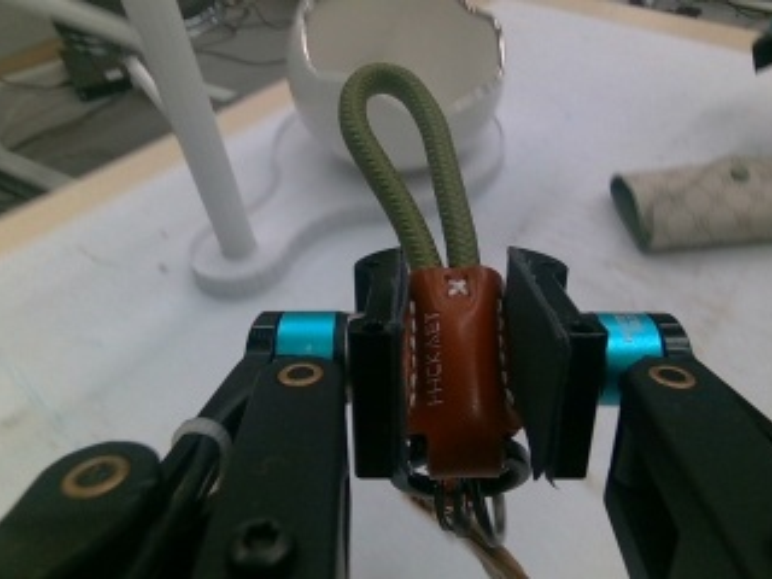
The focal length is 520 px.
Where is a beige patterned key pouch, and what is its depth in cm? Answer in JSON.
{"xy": [739, 199], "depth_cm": 30.0}
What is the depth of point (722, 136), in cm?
39.8
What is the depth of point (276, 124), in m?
0.42
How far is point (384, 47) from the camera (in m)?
0.35
